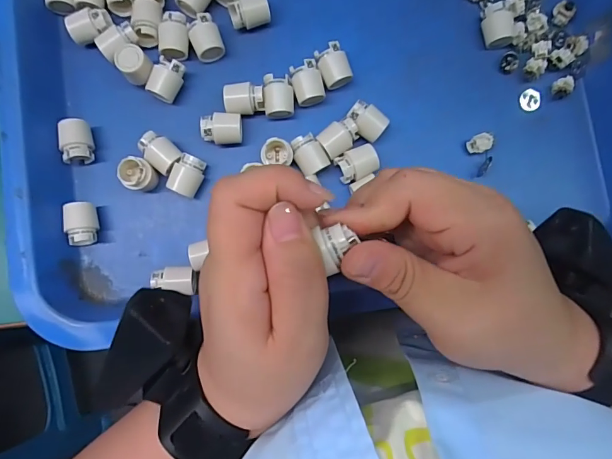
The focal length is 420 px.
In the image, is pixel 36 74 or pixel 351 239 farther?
pixel 36 74

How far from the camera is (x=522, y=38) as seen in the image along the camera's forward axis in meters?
0.31

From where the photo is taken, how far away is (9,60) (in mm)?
269

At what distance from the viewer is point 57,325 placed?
0.25 meters

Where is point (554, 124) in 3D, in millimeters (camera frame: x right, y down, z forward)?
(188, -79, 314)

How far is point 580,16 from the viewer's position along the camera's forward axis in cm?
31.2

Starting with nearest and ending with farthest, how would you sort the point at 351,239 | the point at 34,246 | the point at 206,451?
the point at 351,239
the point at 206,451
the point at 34,246

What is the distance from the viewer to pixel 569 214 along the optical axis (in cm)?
21.2

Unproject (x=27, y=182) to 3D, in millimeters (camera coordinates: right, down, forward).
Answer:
(-176, -30, 263)

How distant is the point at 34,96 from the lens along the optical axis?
279 millimetres

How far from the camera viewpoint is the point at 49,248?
26.9cm

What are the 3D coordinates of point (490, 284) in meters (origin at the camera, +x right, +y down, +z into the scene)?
(0.074, 0.022, 0.168)

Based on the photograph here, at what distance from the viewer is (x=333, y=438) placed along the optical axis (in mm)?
172

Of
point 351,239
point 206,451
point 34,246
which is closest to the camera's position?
point 351,239

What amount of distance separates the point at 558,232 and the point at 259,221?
157mm

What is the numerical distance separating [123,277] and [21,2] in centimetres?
19.7

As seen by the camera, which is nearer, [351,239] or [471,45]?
[351,239]

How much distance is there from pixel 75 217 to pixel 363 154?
0.655 ft

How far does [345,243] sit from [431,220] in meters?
0.04

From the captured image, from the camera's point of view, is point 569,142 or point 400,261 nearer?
point 400,261

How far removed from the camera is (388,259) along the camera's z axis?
0.558 feet

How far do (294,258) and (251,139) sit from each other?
0.17m

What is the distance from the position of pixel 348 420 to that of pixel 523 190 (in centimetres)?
22.5
